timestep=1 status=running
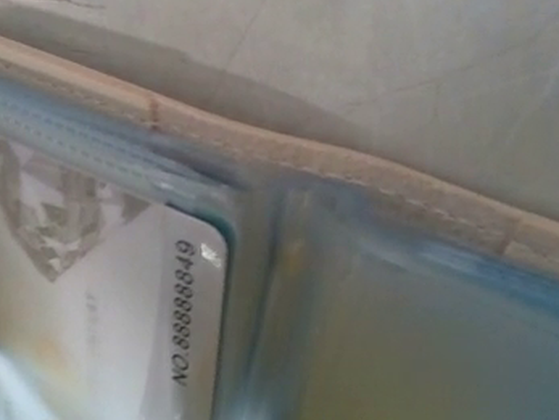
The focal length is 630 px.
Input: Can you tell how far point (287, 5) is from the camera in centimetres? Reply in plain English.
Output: I'd say 7 cm.
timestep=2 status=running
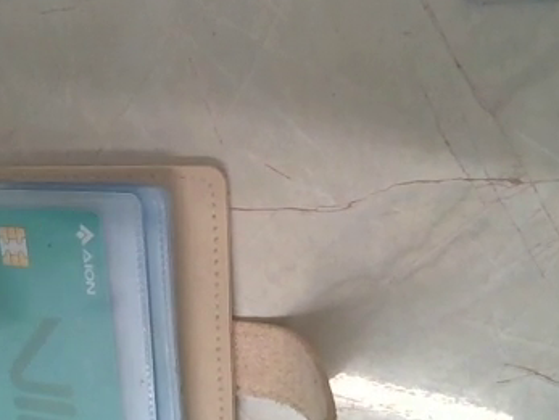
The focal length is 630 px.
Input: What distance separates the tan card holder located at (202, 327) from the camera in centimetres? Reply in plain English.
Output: I'd say 17 cm.
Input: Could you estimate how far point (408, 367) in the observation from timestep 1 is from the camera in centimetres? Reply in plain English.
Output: Depth: 8 cm.
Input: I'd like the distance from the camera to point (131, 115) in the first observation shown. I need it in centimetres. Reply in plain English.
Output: The depth is 8 cm.
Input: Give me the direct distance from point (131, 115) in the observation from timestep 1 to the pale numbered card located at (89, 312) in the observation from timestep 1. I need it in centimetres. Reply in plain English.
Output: Just about 4 cm.
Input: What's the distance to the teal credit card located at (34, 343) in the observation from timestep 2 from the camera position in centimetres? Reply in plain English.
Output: I'd estimate 17 cm.
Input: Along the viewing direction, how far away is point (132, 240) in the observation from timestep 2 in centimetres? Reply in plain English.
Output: Depth: 16 cm.
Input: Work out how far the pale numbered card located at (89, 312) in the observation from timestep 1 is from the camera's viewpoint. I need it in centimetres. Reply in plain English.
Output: 10 cm or so.
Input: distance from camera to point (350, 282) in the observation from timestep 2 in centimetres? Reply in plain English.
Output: Looks like 16 cm.
